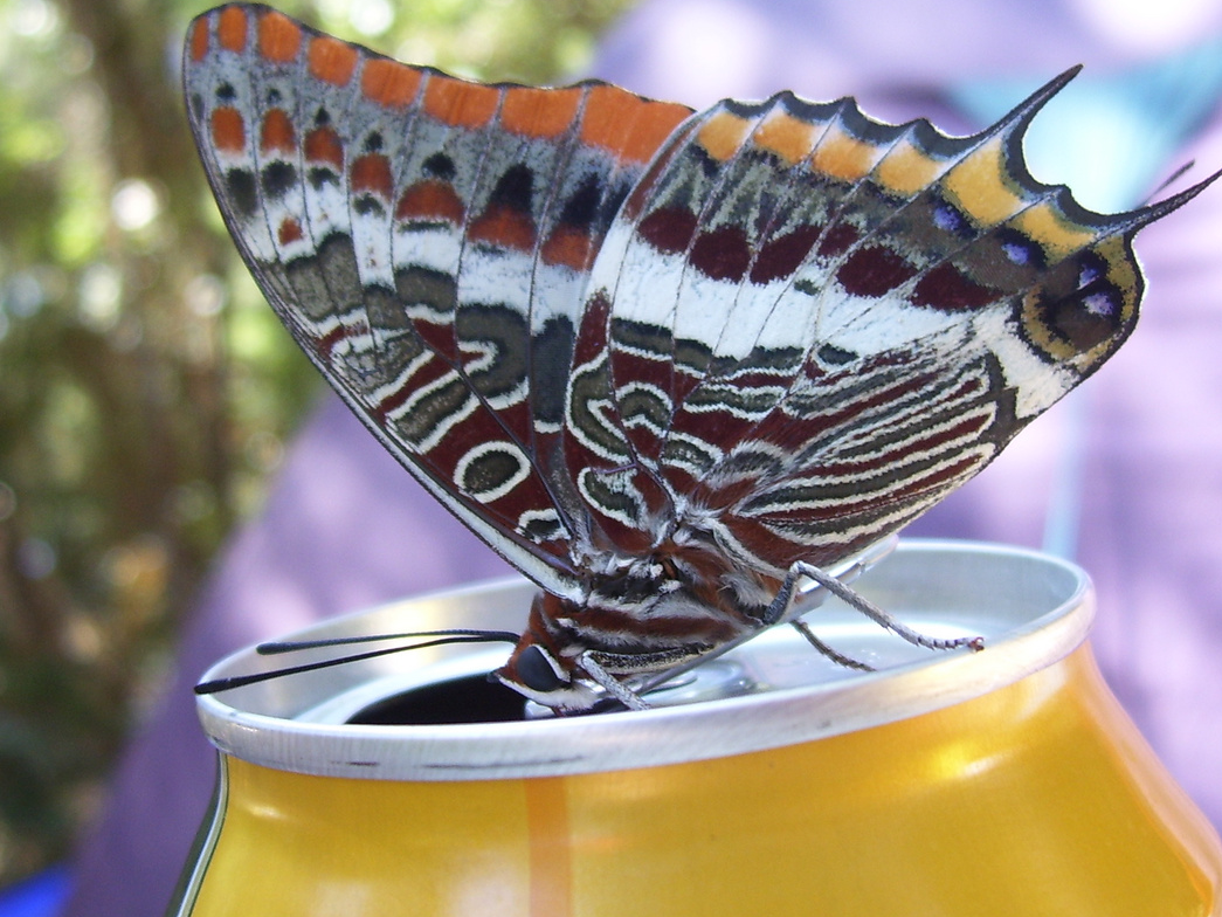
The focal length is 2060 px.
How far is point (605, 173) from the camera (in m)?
0.138
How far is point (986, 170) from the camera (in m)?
0.131
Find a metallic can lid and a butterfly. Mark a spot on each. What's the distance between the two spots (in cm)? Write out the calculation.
Metallic can lid: at (690, 704), depth ≈ 10.8 cm
Butterfly: at (654, 323), depth ≈ 13.8 cm
Offset in the image plane ≈ 2.1 cm
Depth offset = 13.8 - 10.8 = 3.0 cm
Total distance = √(offset in the image plane² + depth offset²) = √(2.1² + 3.0²) = 3.7 cm
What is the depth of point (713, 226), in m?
0.136
